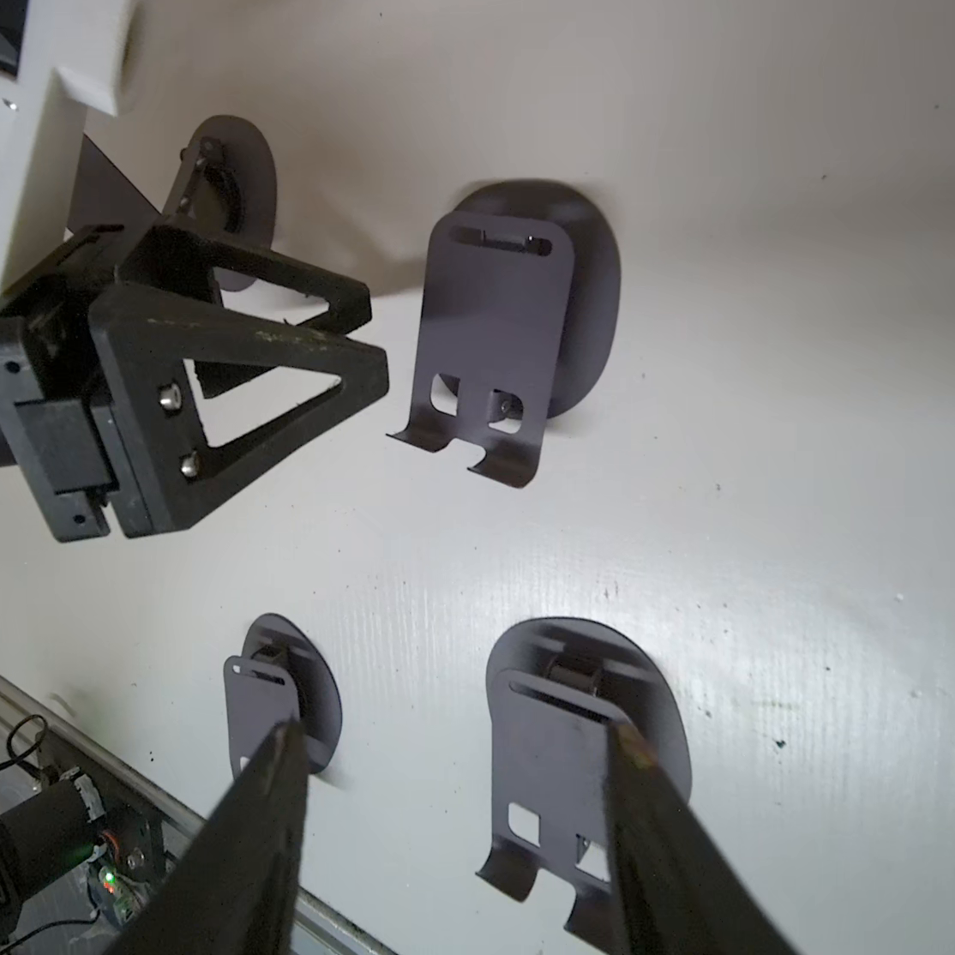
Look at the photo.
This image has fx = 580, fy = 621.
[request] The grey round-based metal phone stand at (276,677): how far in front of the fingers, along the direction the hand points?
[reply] 16.4 cm.
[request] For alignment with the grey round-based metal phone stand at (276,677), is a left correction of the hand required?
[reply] Yep.
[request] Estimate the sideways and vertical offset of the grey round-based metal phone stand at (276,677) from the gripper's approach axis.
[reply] 9.8 cm to the left; 16.5 cm down.
